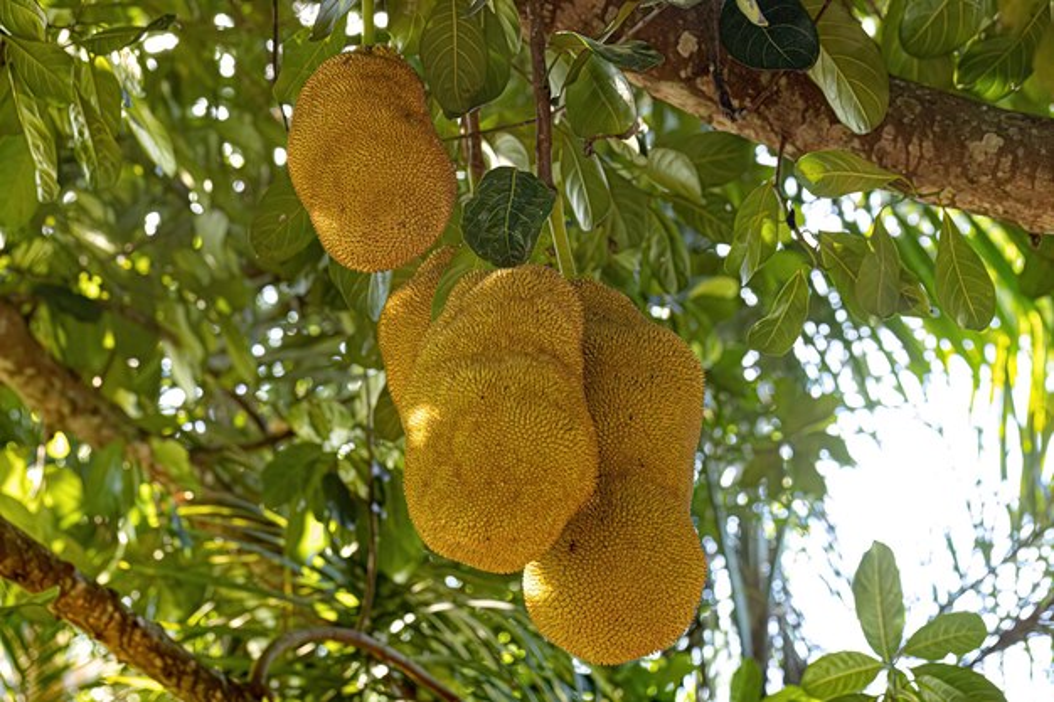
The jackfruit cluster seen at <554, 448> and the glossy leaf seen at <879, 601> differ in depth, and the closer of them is the jackfruit cluster.
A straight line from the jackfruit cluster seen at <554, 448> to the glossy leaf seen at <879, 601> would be eighty-two centimetres long.
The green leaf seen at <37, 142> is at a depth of three hundred one centimetres.
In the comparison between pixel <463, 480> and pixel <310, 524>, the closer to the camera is pixel <463, 480>.
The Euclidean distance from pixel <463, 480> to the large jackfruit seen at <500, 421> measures eight centimetres.
